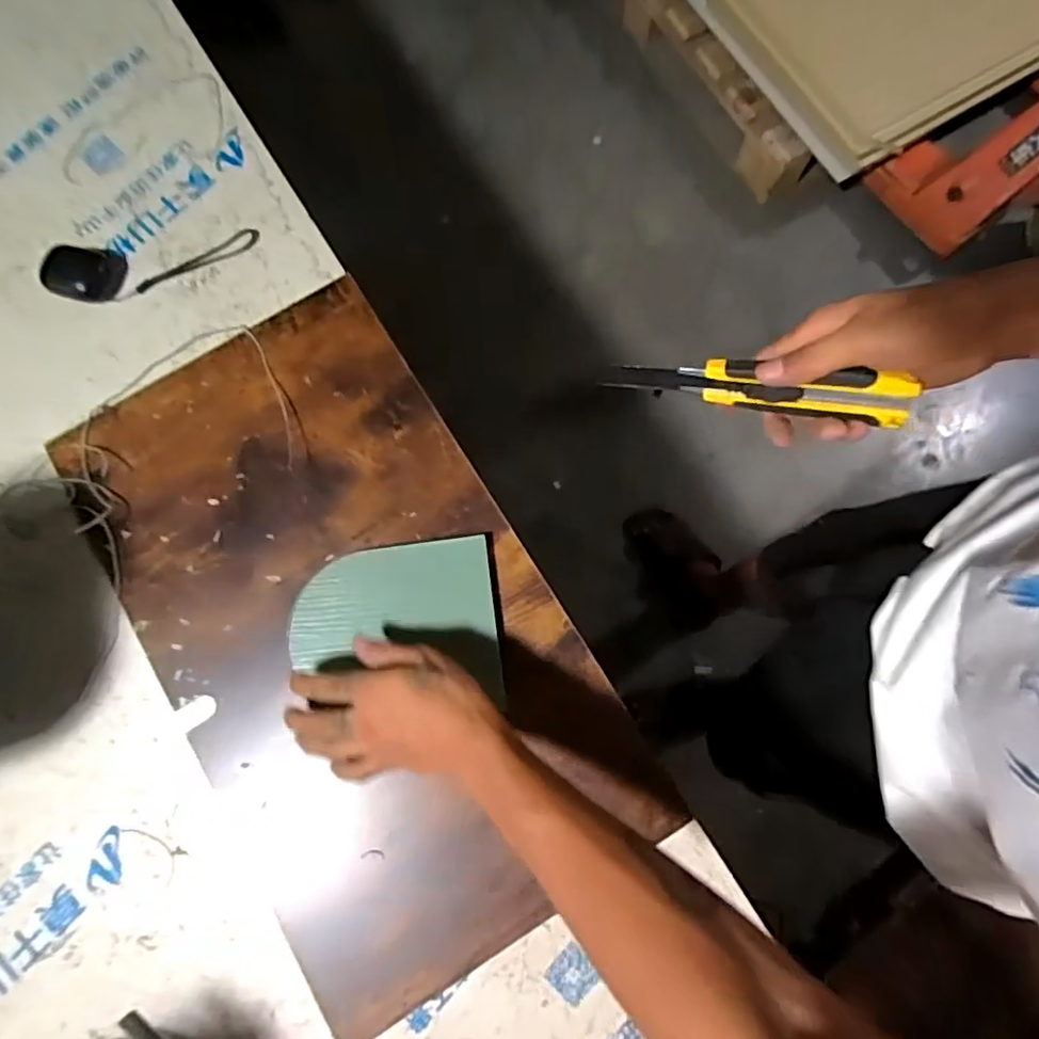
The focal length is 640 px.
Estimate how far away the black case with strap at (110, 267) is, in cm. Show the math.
Opposite edges: (41, 263), (255, 245)
Real span across the view ≈ 20.5 cm
Apparent span = √((255 - 41)² + (263 - 245)²) = 215 px
Distance = focal length · real span / apparent span = 640 · 20.5 / 215 = 61.0 cm
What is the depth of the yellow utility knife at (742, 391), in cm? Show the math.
Opposite edges: (618, 367), (913, 405)
Real span across the view ≈ 19.2 cm
Apparent span = √((913 - 618)² + (405 - 367)²) = 297 px
Distance = focal length · real span / apparent span = 640 · 19.2 / 297 = 41.4 cm
